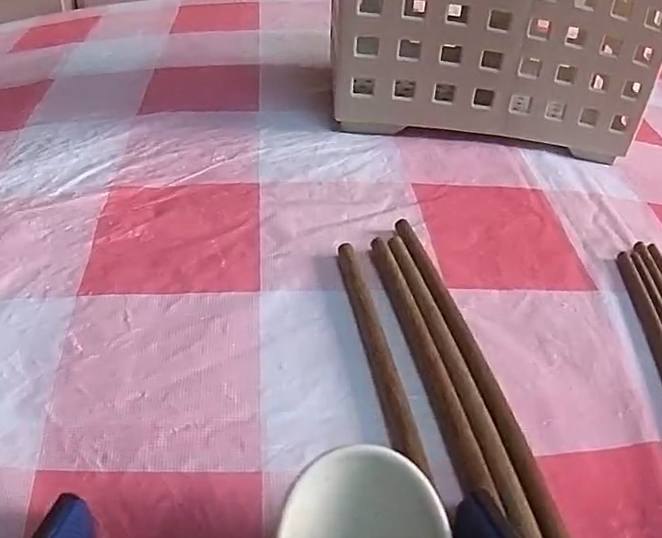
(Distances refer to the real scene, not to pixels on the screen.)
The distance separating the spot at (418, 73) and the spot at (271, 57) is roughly 0.11 meters.
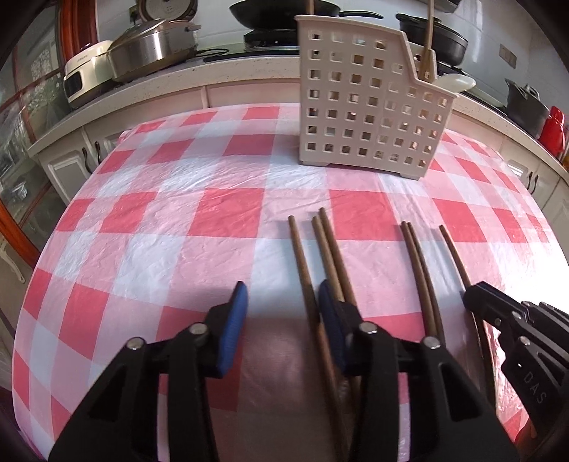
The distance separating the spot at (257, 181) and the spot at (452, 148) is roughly 0.34 meters.
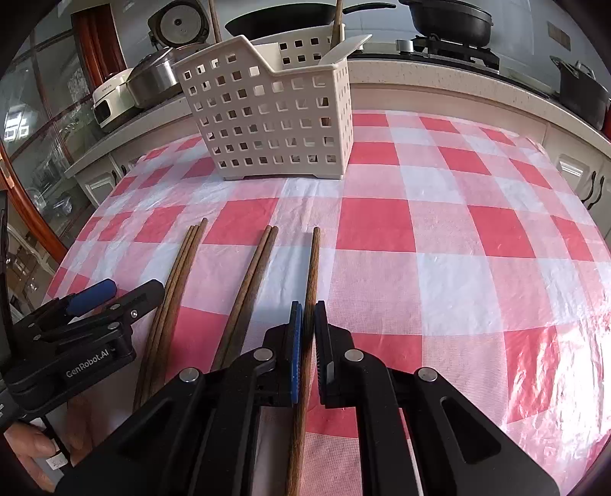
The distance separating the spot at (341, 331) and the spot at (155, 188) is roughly 0.33 meters.
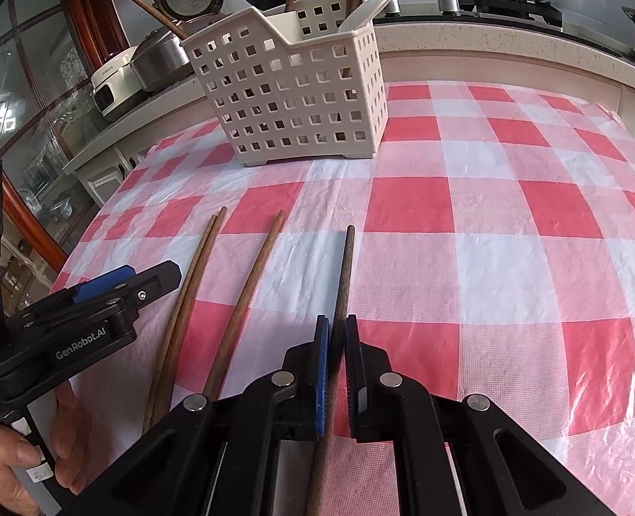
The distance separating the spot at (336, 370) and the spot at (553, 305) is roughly 0.11 meters.
